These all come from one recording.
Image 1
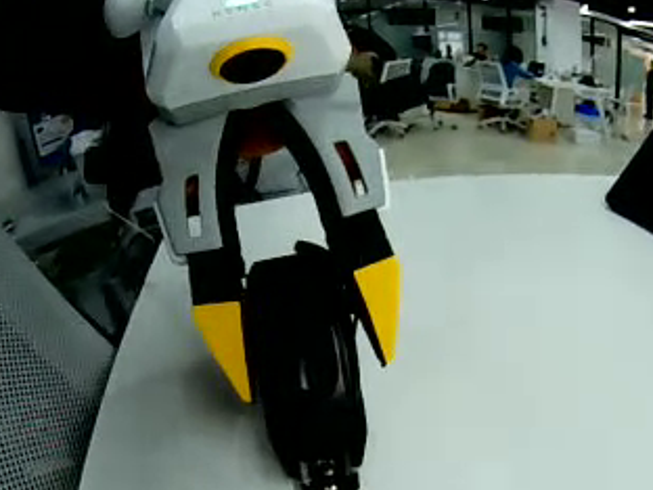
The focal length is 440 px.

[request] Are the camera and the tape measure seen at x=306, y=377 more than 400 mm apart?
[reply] No.
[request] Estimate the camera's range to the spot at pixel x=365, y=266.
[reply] 189 mm.
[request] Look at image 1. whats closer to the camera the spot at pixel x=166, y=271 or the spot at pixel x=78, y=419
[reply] The spot at pixel x=78, y=419.
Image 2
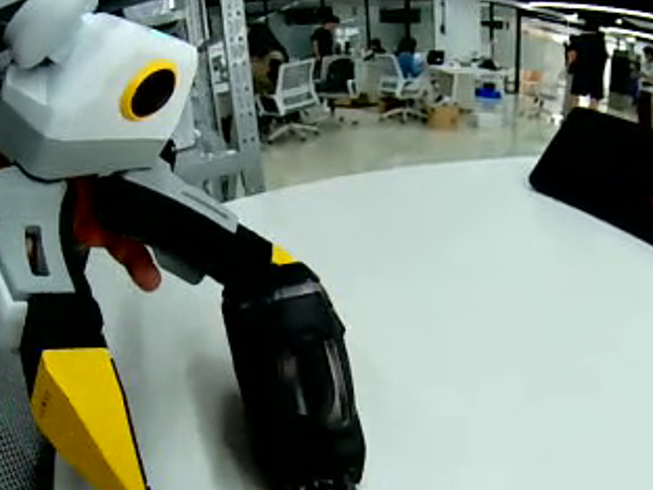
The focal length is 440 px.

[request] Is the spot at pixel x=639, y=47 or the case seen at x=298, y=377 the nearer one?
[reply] The case seen at x=298, y=377.
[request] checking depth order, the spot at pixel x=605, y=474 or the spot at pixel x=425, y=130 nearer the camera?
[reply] The spot at pixel x=605, y=474.
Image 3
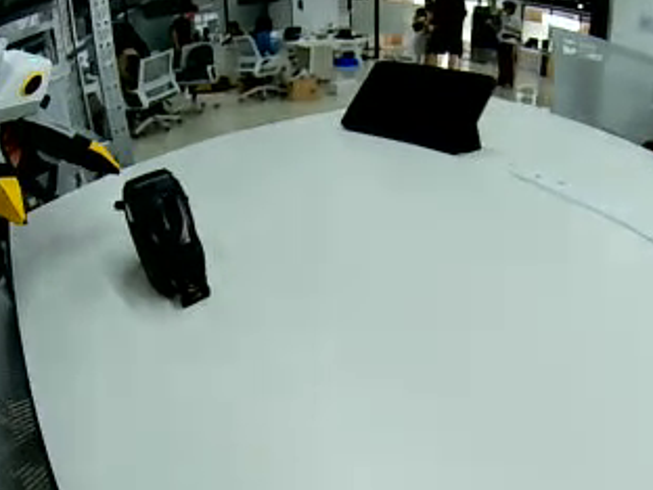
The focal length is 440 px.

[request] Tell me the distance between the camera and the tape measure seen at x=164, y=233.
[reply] 328 mm.
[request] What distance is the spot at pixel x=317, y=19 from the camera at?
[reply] 5158 mm.
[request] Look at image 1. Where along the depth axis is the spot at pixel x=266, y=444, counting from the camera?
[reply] 205 mm.
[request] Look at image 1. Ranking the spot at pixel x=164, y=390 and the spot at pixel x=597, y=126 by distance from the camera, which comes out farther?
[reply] The spot at pixel x=597, y=126.
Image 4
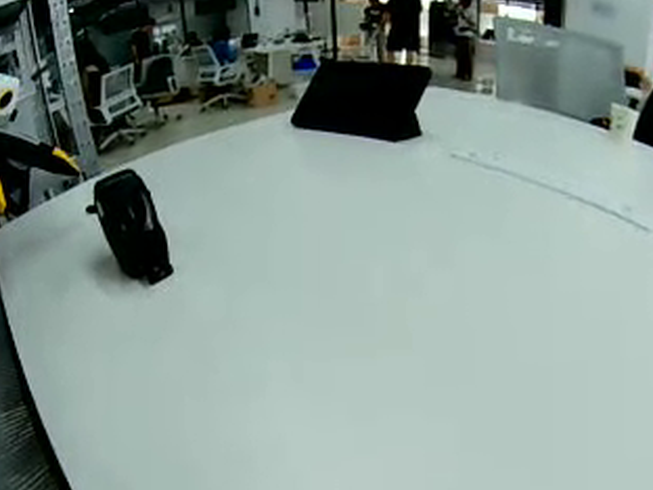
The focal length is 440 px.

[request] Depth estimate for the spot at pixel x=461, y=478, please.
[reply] 181 mm.
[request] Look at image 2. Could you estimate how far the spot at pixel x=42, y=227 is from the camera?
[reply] 135 mm.
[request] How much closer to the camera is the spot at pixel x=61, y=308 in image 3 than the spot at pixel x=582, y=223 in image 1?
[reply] 91 mm.
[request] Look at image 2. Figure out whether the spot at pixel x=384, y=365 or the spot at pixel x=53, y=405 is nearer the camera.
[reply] The spot at pixel x=53, y=405.
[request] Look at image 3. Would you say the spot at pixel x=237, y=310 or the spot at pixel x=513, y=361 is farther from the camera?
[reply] The spot at pixel x=237, y=310.
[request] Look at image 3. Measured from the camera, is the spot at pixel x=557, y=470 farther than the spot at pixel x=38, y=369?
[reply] No.
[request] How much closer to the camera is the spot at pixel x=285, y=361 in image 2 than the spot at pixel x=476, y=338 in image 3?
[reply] 100 mm.
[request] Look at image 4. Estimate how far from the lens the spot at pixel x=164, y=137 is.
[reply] 3584 mm.
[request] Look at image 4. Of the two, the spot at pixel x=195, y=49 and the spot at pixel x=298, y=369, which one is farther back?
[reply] The spot at pixel x=195, y=49.
